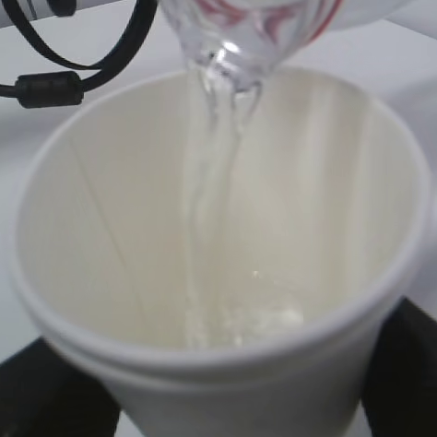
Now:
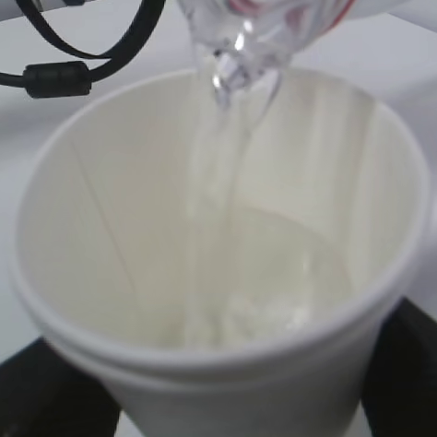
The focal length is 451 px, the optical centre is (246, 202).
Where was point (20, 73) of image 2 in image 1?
[12, 83]
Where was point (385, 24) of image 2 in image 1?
[377, 30]
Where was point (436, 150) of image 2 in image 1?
[433, 153]
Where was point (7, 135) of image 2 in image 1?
[0, 146]
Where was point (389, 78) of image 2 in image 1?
[383, 83]
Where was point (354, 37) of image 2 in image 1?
[347, 43]
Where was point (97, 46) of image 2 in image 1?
[87, 57]
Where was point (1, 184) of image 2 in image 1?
out of view
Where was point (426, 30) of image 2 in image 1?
[418, 35]
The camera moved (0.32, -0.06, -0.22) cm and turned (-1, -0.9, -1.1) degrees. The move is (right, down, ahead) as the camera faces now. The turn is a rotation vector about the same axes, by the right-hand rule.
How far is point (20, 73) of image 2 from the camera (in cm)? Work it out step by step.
Same point in image 1: (12, 83)
Lens distortion: small
Corrected for the turn = (12, 83) rotated by (1, 0.9, 1.1) degrees = (22, 71)
Parallax in x = 22 - 20 = 2 px, too small to triangulate
Depth ~ 44.0 cm
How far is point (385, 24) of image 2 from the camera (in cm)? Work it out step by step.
Same point in image 1: (377, 30)
Lens distortion: small
Corrected for the turn = (377, 30) rotated by (1, 0.9, 1.1) degrees = (389, 23)
Parallax in x = 389 - 385 = 4 px, too small to triangulate
Depth ~ 46.2 cm
